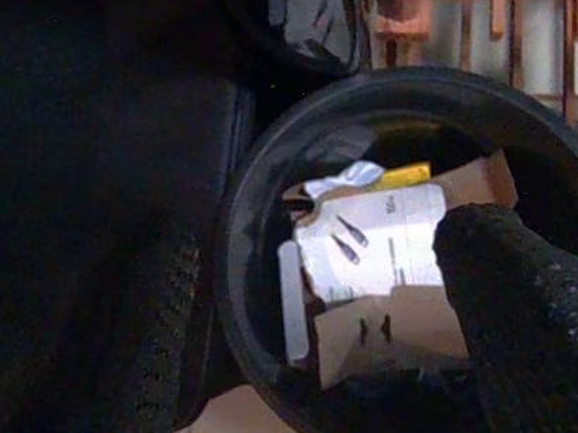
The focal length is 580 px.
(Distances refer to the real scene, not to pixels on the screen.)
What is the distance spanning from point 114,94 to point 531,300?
0.40 meters

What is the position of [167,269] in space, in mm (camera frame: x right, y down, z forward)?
(-18, 8, 85)

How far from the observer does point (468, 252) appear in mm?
95

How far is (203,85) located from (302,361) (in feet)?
0.70

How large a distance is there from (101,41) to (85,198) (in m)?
0.12

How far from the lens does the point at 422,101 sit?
1.293 ft

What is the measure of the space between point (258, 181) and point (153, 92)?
106 mm

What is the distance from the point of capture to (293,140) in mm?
402

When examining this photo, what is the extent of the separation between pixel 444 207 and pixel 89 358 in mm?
384

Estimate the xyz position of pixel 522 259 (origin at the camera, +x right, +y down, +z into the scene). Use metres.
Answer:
(0.032, 0.006, 0.079)

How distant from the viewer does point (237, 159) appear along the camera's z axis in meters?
0.42

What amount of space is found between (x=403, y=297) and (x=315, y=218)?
89mm

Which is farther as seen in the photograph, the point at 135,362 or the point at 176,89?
the point at 176,89

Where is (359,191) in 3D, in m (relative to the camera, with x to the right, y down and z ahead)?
(0.055, -0.020, 0.454)

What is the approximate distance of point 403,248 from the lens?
0.43 meters

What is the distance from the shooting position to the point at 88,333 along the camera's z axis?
69 mm

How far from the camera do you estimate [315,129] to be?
405 mm

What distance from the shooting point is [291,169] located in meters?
0.43

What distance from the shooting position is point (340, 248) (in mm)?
434

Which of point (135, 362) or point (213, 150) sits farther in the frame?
point (213, 150)
